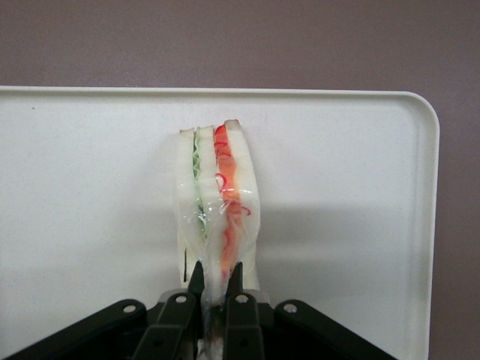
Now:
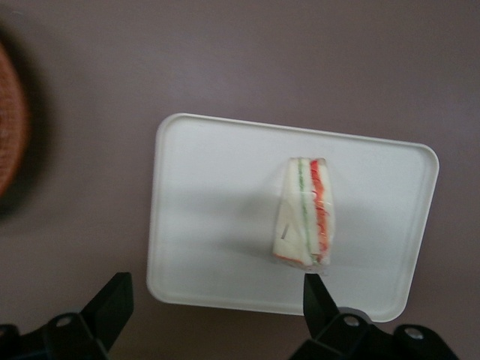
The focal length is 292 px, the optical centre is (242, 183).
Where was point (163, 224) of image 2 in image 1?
out of view
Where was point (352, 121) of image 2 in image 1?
[289, 68]
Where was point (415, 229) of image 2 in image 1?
[420, 230]
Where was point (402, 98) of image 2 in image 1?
[362, 22]
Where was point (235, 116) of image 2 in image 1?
[87, 82]
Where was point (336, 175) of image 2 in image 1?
[278, 160]
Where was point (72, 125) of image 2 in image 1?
out of view
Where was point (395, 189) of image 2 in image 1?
[378, 170]
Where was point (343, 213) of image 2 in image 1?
[300, 222]
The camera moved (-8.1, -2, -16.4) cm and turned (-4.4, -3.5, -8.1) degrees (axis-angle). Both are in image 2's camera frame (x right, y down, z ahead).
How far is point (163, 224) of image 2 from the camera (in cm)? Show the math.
In image 1: out of view, so can't triangulate
Estimated depth: about 40.1 cm
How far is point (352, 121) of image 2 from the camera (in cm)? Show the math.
In image 1: (289, 68)
Lens distortion: small
With the camera's turn undone = (289, 68) rotated by (4.4, 3.5, 8.1) degrees = (328, 49)
Shift in y = 49 - 121 = -72 px
Pixels from centre = 49 - 183 = -134 px
Depth = (focal length * move down - pixels from centre * move ahead) / shift = (292 * (-2) - (-134) * (-16.4)) / (-72) = (-584 - 2197.6) / (-72) = -2781.6 / (-72) = 38.6 cm
